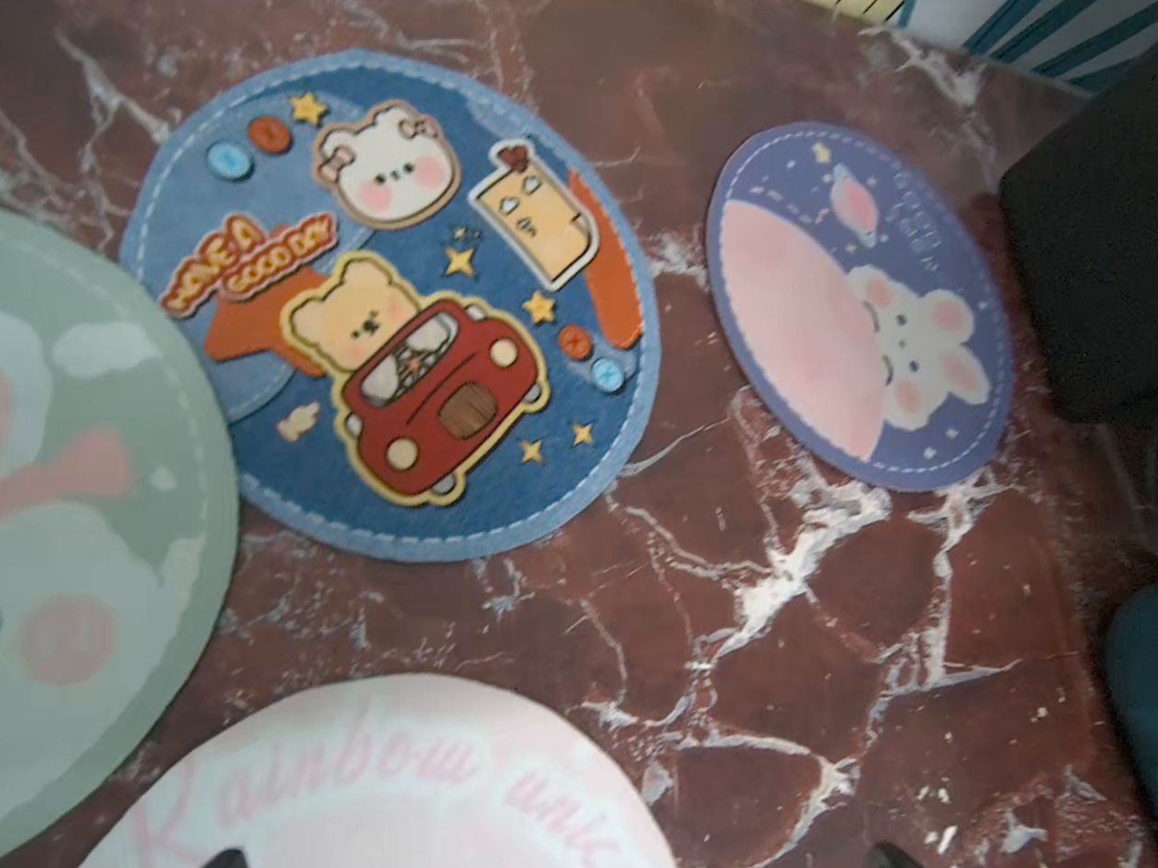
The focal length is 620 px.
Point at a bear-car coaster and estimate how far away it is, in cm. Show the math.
Position in the image: (384, 249)
Endpoints: (284, 67), (530, 541)
Span in pixels = sqrt((530 - 284)**2 + (541 - 67)**2) = 534 px
Real span ~ 18.1 cm
Distance from the camera = focal length * real span / span in pixels = 620 * 18.1 / 534 = 21.0 cm
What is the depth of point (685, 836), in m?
0.203
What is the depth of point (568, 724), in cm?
19.7
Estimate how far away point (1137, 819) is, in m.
0.269
